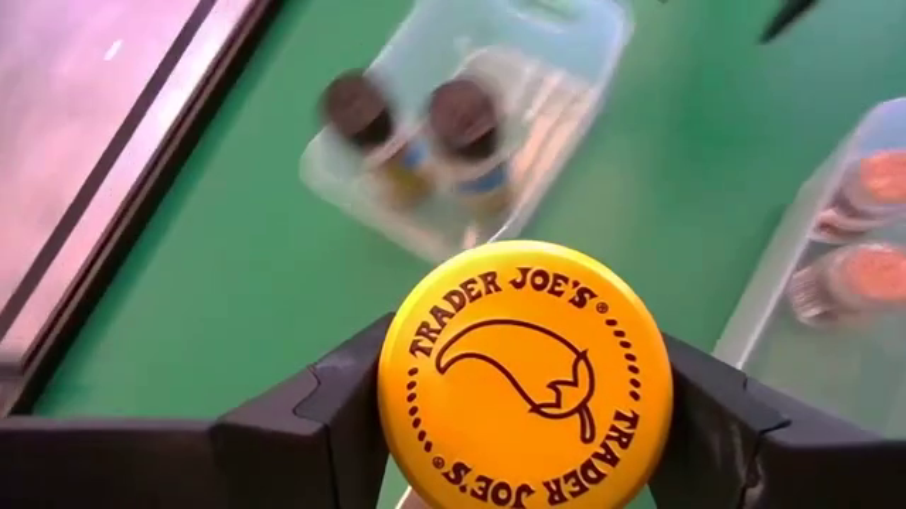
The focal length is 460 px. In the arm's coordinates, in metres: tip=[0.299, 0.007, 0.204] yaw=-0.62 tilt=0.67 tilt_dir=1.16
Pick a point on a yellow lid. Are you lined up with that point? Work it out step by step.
Yellow lid: at (527, 389)
Going straight down, the gripper lands at: (499, 339)
Error right in the image: about 0.007 m
Error up in the image: about -0.012 m
Image right, in the arm's axes = (cos(yaw), sin(yaw)) = (cos(-0.62), sin(-0.62)) = (0.814, -0.581)
Image up, in the arm's axes = (-sin(yaw), cos(yaw)) = (0.581, 0.814)
Move = error right * image right + error up * image up = 0.007 * (0.814, -0.581) + (-0.012) * (0.581, 0.814) = (-0.001, -0.014) m
Goal = tip + move = (0.299, 0.007) + (-0.001, -0.014) = (0.298, -0.007) m
Distance to move = sqrt((-0.001)^2 + (-0.014)^2) = 0.014 m
Lined up (within 0.02 m)? 0.014 < 0.02, so yes
